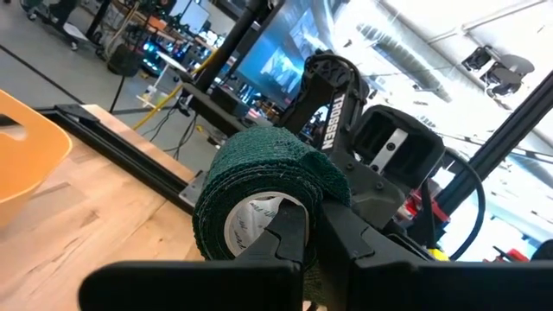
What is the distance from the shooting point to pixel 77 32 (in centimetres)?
366.9

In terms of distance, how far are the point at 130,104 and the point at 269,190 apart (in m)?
3.741

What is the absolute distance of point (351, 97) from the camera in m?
0.416

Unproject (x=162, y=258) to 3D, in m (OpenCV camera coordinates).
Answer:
(-0.181, 0.158, 0.436)

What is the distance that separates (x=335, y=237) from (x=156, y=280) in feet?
0.151

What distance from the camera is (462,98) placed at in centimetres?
386.5

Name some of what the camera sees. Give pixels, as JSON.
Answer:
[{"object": "roll", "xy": [263, 203]}]

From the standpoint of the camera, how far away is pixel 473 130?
389.3 centimetres

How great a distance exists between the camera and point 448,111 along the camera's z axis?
13.139 ft

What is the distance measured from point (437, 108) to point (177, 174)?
4327 mm

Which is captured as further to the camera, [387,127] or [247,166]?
[387,127]

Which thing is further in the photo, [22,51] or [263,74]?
[22,51]

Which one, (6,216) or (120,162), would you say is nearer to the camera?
(6,216)

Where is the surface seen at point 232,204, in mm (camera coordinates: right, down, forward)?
(-16, 16, 100)

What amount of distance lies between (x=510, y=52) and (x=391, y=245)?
4.194m

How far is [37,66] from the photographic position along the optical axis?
2632mm

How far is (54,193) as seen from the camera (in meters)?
0.405

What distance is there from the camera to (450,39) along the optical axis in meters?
3.542
